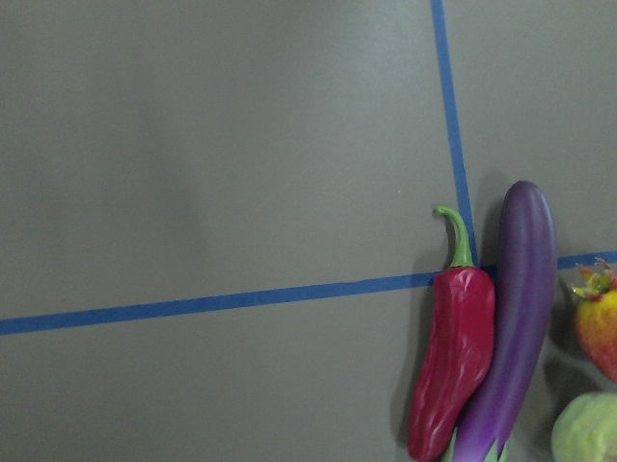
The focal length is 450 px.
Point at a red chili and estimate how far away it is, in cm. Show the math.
Location: (459, 355)
Edges: (431, 334), (493, 341)
Size in the image = √((493 − 431)² + (341 − 334)²) = 62 px
True size ≈ 4.2 cm
Depth = focal length × true size ÷ size in the image = 450 × 4.2 ÷ 62 = 30.5 cm
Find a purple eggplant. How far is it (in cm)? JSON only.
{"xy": [525, 283], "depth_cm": 31.4}
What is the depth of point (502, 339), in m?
0.313
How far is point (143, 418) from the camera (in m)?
0.299
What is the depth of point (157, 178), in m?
0.315
